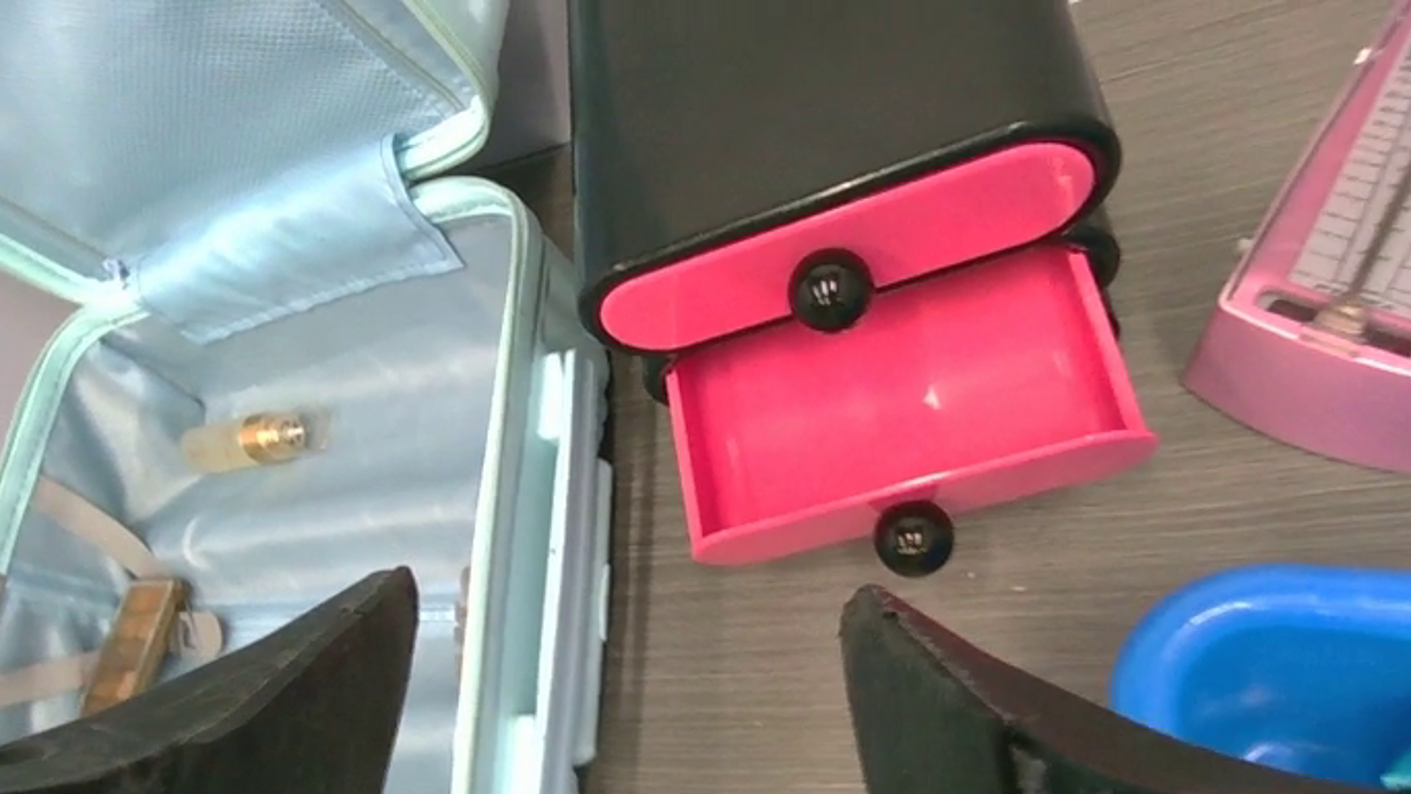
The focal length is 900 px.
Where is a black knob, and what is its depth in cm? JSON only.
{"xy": [833, 280], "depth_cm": 30.7}
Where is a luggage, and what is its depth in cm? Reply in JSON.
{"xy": [176, 346], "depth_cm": 63.9}
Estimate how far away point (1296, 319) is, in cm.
32.6
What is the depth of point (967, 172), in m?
0.283
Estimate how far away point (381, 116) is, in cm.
47.7
